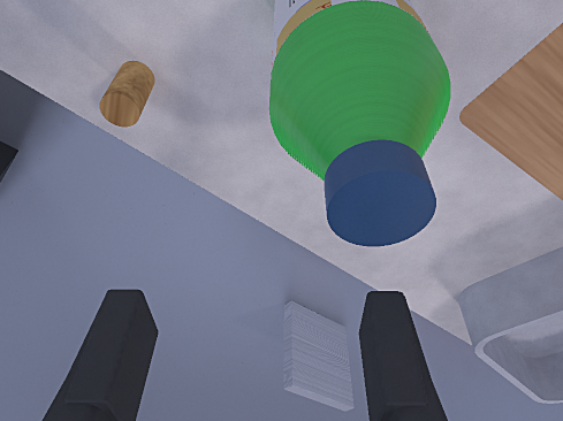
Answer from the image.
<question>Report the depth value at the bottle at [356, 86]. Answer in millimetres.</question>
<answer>126mm</answer>
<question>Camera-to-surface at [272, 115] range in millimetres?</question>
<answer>154mm</answer>
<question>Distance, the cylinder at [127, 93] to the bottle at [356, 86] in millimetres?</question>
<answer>161mm</answer>
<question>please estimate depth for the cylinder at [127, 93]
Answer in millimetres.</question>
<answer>241mm</answer>
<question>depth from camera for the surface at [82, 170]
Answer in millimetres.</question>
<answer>1242mm</answer>
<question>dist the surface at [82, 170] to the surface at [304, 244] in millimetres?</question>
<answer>1048mm</answer>
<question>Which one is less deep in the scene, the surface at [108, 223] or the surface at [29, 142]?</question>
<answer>the surface at [29, 142]</answer>
